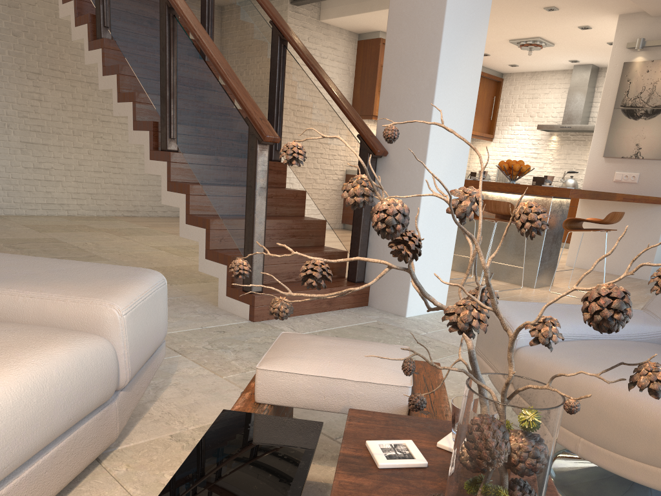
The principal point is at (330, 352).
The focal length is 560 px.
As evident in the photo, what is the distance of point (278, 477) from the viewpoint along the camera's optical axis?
110 cm

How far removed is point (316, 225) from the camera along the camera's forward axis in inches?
163

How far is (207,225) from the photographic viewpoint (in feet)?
11.6

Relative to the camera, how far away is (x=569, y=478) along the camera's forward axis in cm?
180

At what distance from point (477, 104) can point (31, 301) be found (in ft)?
32.8

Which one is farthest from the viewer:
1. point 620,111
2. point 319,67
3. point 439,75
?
point 620,111

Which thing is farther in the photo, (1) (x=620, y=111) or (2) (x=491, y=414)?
(1) (x=620, y=111)

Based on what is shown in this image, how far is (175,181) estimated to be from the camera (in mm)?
3817

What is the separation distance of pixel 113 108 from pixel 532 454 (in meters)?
4.48

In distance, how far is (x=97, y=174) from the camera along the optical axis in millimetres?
7758

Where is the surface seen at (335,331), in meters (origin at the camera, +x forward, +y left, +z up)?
(3.30, -0.03, 0.12)

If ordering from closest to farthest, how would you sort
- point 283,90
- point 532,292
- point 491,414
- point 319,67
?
1. point 491,414
2. point 319,67
3. point 283,90
4. point 532,292

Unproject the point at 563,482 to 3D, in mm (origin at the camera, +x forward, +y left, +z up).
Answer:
(1792, -743, -411)

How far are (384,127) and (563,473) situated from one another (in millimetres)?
2641

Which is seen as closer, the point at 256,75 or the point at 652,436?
the point at 652,436

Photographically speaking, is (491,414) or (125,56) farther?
(125,56)

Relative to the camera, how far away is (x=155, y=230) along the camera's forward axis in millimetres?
6998

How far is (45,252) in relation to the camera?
4904 millimetres

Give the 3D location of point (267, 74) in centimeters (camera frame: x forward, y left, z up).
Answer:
(433, 48, 214)

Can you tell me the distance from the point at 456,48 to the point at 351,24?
5159 mm

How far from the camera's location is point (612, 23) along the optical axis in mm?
6627

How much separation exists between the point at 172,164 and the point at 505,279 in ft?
10.9

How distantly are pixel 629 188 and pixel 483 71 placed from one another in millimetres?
4517
